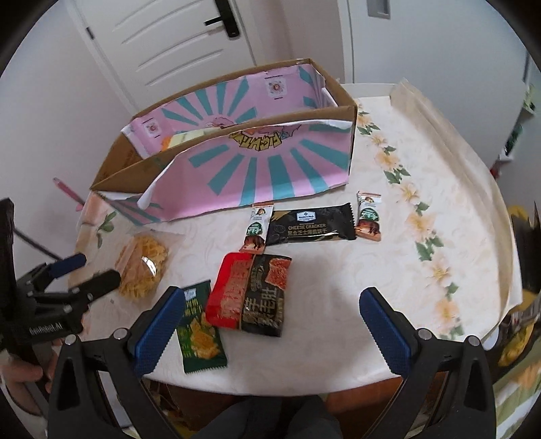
Input: Standing equally far from each, which of the box located at <275, 128> or the black packet located at <320, 223> would call for the shorter focal length to fill the shot?
Output: The box
Input: If one were laid flat on top of the other, which could end up completely hidden from above, the box located at <275, 128> or the black packet located at <320, 223>?
Output: The black packet
